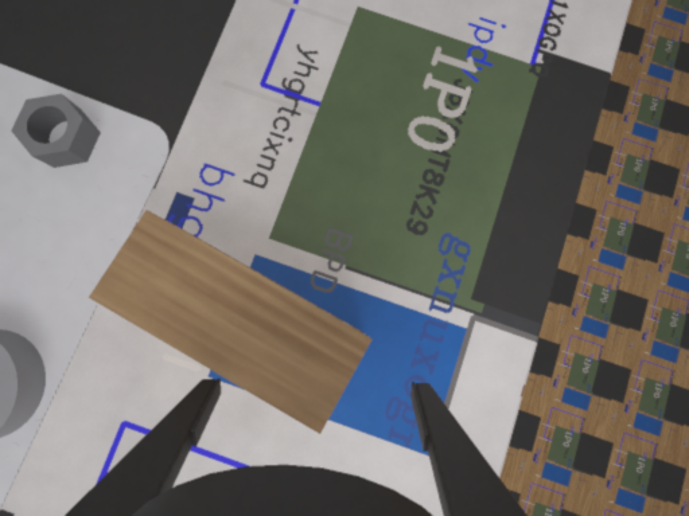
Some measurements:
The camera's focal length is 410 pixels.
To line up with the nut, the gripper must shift left.
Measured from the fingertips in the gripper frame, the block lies 33 mm left, 23 mm up and 10 mm forward.
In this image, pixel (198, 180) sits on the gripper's left.
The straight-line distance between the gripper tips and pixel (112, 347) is 127 mm.
